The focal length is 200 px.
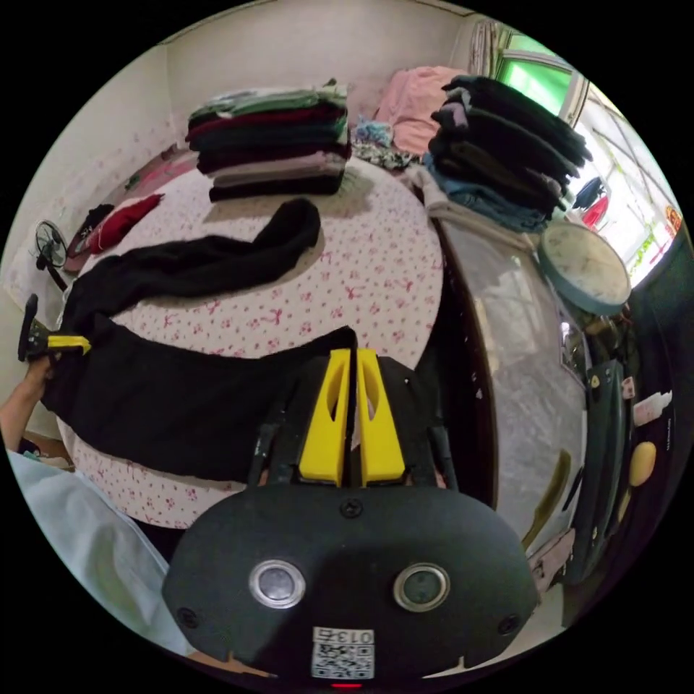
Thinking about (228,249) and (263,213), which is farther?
(263,213)

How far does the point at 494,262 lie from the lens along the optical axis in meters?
0.34

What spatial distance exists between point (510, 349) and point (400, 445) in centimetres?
30.8

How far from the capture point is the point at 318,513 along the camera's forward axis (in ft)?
0.14

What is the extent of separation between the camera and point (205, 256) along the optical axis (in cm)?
27.5

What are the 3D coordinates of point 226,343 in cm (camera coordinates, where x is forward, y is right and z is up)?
(24.9, -16.6, 1.3)

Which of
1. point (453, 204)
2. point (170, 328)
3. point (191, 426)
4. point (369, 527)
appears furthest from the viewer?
point (453, 204)

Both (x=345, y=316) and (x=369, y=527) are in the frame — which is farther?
(x=345, y=316)

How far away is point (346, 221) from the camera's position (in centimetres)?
36.7

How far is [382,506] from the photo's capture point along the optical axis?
0.04 m

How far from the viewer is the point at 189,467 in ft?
0.58

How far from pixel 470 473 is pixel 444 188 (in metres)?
0.54

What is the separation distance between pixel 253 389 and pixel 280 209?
0.29 meters

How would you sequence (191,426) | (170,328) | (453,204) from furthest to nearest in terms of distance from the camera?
(453,204) > (170,328) > (191,426)

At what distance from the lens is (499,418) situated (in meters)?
0.22

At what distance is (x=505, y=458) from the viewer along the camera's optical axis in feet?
0.66

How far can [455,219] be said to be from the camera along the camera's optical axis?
0.36 meters

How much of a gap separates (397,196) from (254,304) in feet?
1.54

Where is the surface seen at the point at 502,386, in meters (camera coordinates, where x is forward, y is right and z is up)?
(0.237, 0.218, -0.048)

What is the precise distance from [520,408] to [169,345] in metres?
0.52

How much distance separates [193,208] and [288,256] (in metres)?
0.43

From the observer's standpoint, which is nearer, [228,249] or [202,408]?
[202,408]

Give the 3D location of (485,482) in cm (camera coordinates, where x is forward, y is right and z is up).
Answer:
(20.5, 18.7, -17.7)
